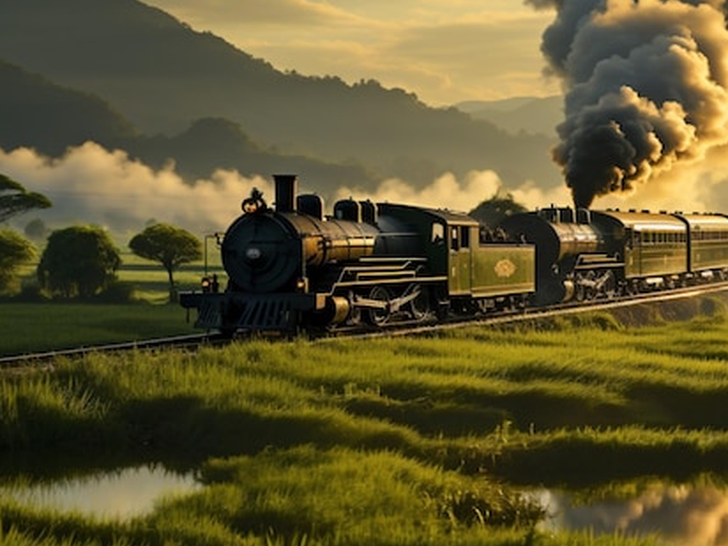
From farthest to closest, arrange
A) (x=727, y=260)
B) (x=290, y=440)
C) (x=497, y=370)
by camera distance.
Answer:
(x=727, y=260) → (x=497, y=370) → (x=290, y=440)

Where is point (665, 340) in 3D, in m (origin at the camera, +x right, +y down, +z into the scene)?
(9.10, 2.03, 33.10)

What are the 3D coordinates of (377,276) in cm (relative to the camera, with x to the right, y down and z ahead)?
(33, 9, 2732)

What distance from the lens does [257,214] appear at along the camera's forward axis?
2632cm

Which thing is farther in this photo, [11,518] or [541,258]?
[541,258]

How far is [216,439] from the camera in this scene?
18.8 metres

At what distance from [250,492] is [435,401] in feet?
22.5

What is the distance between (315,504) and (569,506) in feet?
13.1

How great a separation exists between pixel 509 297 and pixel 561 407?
14.1 meters

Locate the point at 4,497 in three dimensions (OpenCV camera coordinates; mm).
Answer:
(-4652, 2906, 14556)

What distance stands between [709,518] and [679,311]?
1193 inches

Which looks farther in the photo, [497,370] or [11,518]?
[497,370]

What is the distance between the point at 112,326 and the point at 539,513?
26.3m

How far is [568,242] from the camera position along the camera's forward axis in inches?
1498

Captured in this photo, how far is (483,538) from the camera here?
1277 centimetres

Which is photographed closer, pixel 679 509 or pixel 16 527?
pixel 16 527

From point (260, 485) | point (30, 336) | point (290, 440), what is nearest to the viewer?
point (260, 485)

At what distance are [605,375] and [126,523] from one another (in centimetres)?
1363

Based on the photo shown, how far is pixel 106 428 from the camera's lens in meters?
19.0

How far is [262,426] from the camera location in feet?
61.8

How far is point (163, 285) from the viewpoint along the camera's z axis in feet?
240

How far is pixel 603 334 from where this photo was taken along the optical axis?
33361 mm

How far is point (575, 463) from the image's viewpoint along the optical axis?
59.3 feet
